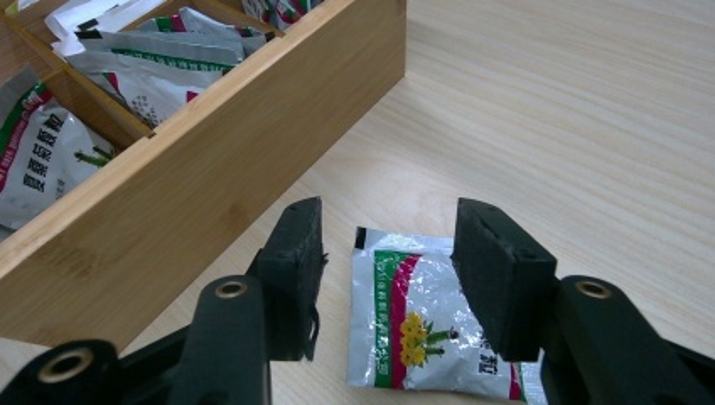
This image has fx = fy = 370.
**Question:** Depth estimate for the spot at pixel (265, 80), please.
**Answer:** 0.153 m.

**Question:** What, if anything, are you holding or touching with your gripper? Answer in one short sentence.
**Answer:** I don't appear to be holding anything, though a shiny packet lies on the table by my fingers.

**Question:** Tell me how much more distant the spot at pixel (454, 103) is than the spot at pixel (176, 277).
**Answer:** 0.059 m.

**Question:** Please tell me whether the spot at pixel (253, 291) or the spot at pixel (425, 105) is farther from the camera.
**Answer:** The spot at pixel (425, 105).

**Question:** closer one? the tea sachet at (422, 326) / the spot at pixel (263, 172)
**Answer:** The tea sachet at (422, 326).

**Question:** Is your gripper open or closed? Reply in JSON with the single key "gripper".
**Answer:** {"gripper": "open"}

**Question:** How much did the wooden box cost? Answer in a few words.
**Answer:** Can't tell from the photo.

